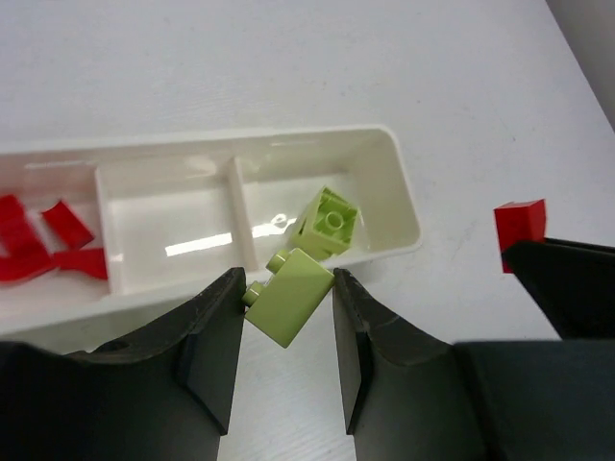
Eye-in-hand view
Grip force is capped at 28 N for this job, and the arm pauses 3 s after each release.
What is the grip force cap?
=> 28 N
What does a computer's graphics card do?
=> It processes and renders images for output to a display.
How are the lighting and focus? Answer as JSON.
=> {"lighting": "bright", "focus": "slightly soft"}
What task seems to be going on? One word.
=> Sorting
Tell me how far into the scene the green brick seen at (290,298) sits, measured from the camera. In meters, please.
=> 0.136 m
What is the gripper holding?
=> The gripper is holding a light green toy block with studs.
